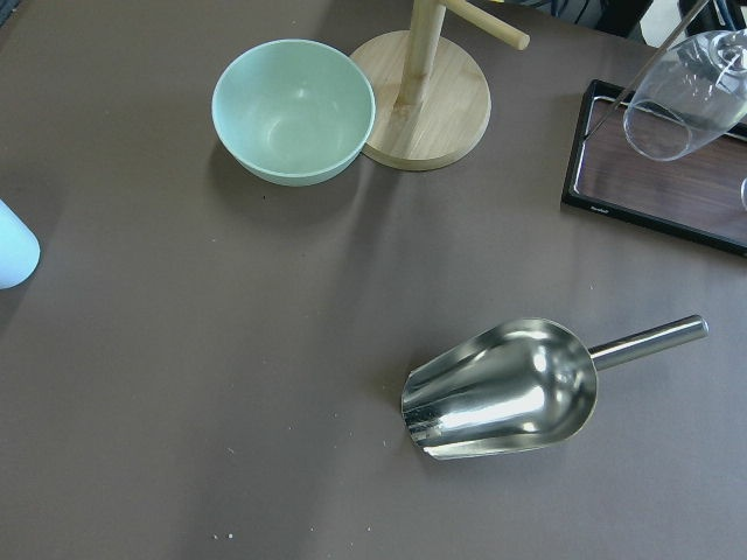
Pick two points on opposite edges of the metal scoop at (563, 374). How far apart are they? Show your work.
True size ≈ 20.4 cm
Opposite edges: (403, 415), (660, 350)
Size in pixels = √((660 − 403)² + (415 − 350)²) = 265 px
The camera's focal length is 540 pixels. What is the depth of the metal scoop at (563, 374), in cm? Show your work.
Distance from the camera = focal length × true size ÷ size in pixels = 540 × 20.4 ÷ 265 = 41.6 cm
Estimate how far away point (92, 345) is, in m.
0.433
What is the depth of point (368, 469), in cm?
41.8
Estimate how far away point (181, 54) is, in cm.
52.2
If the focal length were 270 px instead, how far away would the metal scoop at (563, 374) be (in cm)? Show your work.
Distance from the camera = focal length × true size ÷ size in pixels = 270 × 20.4 ÷ 265 = 20.8 cm
